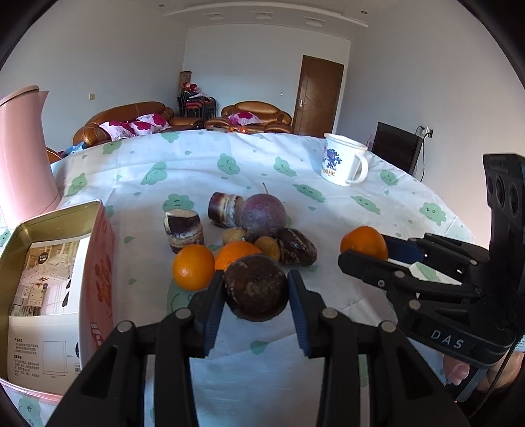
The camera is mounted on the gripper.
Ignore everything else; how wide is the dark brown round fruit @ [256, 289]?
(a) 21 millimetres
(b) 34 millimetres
(b) 34 millimetres
